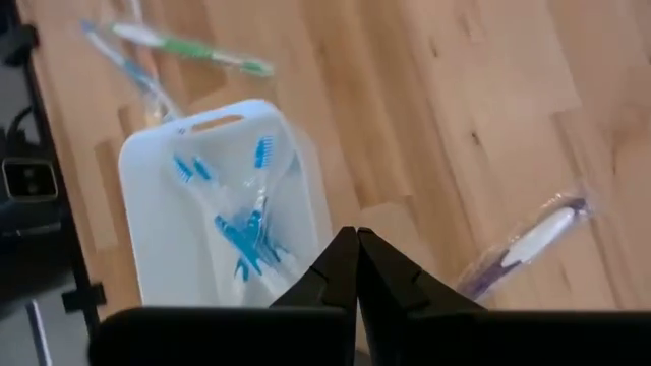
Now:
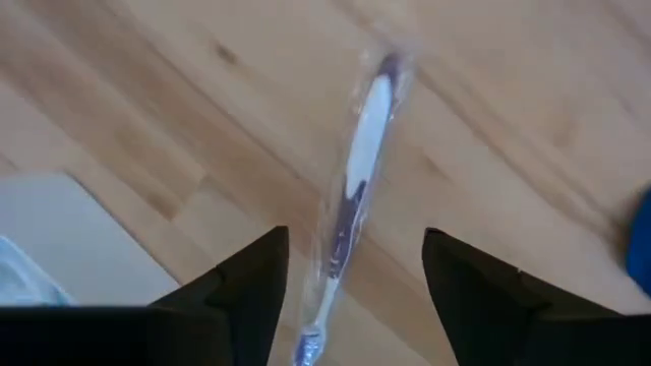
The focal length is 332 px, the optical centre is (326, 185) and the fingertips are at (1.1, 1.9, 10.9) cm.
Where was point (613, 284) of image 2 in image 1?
out of view
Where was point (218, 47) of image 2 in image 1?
[473, 131]
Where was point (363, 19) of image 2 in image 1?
[577, 171]
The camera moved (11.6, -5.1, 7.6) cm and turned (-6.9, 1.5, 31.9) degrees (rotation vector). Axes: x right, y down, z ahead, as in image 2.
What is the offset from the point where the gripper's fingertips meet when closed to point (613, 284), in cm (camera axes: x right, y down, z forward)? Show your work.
In image 1: out of view, so can't triangulate
Estimated depth ≈ 16.7 cm
Right of the camera ≈ 14.7 cm
Down from the camera ≈ 5.1 cm
Offset = (right, down, depth) - fingertips = (14.7, 5.1, 16.7) - (1.1, 1.9, 10.9) = (13.6, 3.2, 5.8) cm
Between the fingers? no
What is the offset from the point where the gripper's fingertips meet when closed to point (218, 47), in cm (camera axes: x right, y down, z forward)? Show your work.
In image 1: (473, 131)
Lens distortion: small
Corrected for the turn = (473, 131) rotated by (6.9, -1.5, -31.9) degrees = (406, 21)
Disparity in x = 406 - 218 = 188 px
Pixels from centre = 406 - 326 = 80 px
Depth = (focal length * move right - pixels from centre * move ahead) / disparity = (332 * 11.6 - 80 * 7.6) / 188 = (3851.2 - 608) / 188 = 3243.2 / 188 = 17.3 cm
Right of the camera = (x - centre x) * depth / focal length = (218 - 326) * 17.3 / 332 = -5.6 cm
Down from the camera = (y - centre y) * depth / focal length = (47 - 185) * 17.3 / 332 = -7.2 cm
Offset = (right, down, depth) - fingertips = (-5.6, -7.2, 17.3) - (1.1, 1.9, 10.9) = (-6.7, -9.1, 6.4) cm
Between the fingers? no
